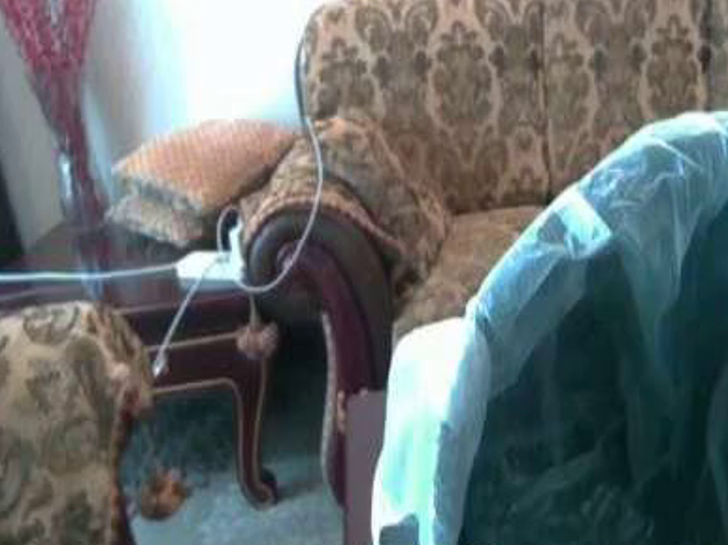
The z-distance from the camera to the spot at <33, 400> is 0.92 m.
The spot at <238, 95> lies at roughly 2.23 m from the camera.
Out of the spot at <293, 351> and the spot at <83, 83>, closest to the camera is the spot at <293, 351>.
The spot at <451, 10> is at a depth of 1.90 m.
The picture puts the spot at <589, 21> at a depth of 1.88 m.
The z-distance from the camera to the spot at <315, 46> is 1.92 m.
